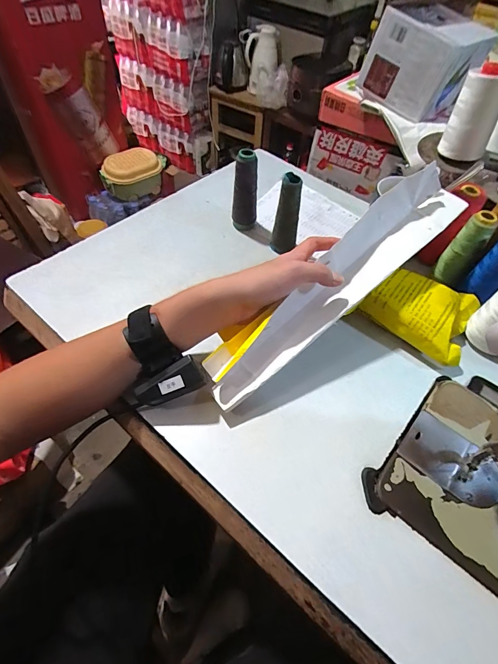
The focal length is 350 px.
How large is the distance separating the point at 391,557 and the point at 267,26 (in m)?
2.494

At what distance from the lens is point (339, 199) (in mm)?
635

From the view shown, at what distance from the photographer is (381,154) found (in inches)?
34.40

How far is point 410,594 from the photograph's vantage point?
0.902ft

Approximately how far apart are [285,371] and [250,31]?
7.442 feet

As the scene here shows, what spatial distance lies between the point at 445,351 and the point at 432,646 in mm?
278

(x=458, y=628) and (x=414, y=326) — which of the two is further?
(x=414, y=326)

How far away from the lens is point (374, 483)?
0.326 m

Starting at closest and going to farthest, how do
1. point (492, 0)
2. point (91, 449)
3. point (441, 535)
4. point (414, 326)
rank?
point (441, 535), point (414, 326), point (91, 449), point (492, 0)

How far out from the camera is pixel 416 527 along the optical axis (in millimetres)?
305

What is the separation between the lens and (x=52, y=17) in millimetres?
1326

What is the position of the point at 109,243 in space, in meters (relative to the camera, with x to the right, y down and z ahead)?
(-0.208, -0.131, 0.529)

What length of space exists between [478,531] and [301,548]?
16.4cm

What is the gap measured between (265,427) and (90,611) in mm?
329

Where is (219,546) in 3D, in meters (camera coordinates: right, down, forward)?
(-0.075, 0.552, 0.865)

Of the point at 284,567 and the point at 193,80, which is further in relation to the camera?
the point at 193,80

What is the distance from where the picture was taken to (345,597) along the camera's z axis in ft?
0.887

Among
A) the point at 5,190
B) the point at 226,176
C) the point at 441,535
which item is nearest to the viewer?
the point at 441,535

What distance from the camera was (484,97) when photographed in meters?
0.493

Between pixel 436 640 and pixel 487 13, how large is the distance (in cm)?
242.8

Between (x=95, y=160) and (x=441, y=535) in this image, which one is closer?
(x=441, y=535)

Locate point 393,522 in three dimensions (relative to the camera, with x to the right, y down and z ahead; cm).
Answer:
(13.3, 17.5, 30.7)

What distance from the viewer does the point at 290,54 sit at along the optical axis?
6.842 ft
